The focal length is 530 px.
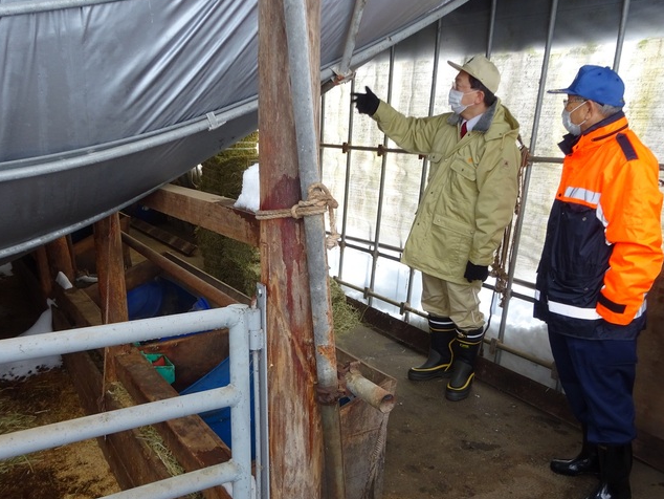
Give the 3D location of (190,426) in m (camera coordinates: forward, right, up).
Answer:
(2.27, -0.62, -0.77)

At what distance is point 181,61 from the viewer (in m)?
1.55

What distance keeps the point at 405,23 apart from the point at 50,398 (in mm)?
3253

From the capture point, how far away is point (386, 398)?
1282 mm

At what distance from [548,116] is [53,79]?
2.79 m

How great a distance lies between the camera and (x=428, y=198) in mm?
3323

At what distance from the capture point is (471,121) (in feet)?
10.4

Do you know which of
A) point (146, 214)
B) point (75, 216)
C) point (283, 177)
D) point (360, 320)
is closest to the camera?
point (283, 177)

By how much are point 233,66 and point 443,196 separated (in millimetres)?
1874

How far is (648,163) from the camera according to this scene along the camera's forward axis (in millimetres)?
2132

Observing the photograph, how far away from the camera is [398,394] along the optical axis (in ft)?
11.6

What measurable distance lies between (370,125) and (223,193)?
6.48 ft

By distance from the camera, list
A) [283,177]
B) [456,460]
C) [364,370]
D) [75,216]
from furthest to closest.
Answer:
[456,460] → [364,370] → [75,216] → [283,177]

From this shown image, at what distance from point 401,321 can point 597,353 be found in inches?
88.4

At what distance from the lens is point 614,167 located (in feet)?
7.06

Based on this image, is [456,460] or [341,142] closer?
[456,460]

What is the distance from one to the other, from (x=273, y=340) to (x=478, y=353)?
2748 millimetres

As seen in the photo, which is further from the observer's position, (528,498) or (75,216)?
(528,498)

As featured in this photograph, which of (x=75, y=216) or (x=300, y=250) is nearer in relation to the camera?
(x=300, y=250)

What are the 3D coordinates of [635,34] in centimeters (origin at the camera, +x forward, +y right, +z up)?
(287, 161, 114)

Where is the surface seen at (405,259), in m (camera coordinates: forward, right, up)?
(3.43, 0.48, -0.07)

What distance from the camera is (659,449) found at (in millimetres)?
2802

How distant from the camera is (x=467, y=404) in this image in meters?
3.48
